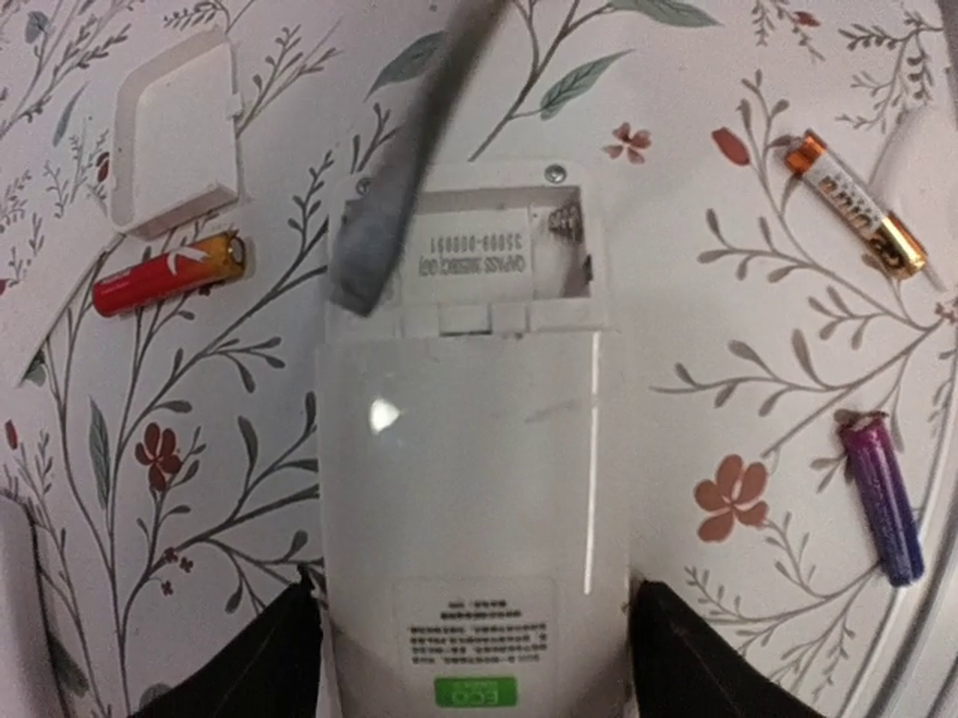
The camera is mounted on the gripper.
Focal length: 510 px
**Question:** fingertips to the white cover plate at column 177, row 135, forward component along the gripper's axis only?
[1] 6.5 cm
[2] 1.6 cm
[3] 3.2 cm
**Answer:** 1

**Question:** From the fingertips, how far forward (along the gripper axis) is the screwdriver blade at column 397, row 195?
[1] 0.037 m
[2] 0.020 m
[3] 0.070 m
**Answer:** 1

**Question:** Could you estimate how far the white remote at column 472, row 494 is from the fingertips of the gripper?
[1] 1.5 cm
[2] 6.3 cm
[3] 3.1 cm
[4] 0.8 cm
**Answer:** 3

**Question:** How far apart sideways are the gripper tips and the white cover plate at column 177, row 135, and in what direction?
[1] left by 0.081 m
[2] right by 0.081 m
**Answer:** 1

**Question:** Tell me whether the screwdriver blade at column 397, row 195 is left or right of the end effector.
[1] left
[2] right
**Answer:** 1

